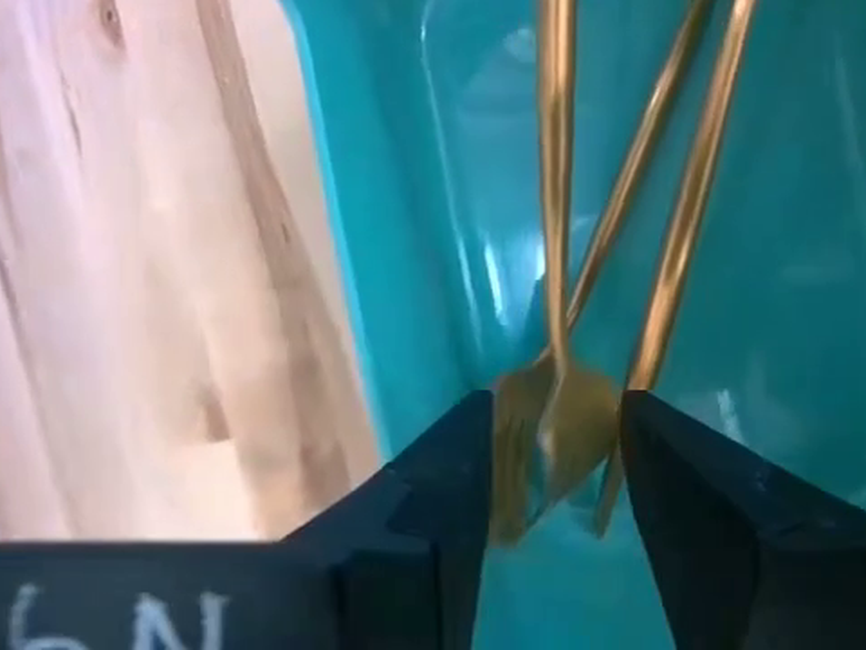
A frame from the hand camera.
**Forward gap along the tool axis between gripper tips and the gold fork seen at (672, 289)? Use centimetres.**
Approx. 4.2 cm

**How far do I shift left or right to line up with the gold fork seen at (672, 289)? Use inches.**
Right 1.1 in

